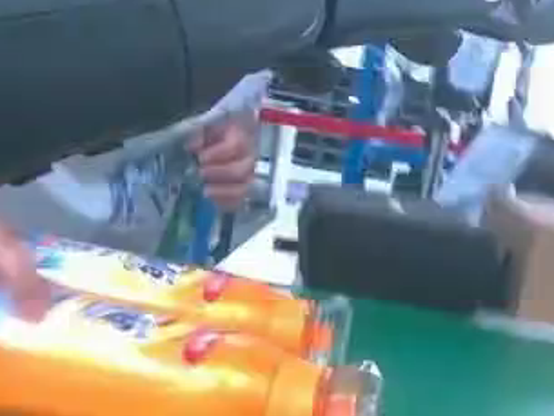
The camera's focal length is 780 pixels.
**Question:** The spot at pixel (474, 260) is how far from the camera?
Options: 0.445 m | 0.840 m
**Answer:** 0.840 m

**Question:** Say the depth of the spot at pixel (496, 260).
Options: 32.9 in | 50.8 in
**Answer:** 32.9 in

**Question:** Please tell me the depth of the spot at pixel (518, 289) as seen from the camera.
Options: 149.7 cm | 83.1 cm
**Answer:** 83.1 cm

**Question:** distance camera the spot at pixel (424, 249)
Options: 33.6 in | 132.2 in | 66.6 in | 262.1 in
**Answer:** 33.6 in

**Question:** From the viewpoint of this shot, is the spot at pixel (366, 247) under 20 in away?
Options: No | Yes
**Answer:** No

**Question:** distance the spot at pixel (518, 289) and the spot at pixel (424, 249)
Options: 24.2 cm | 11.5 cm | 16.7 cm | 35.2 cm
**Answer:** 11.5 cm

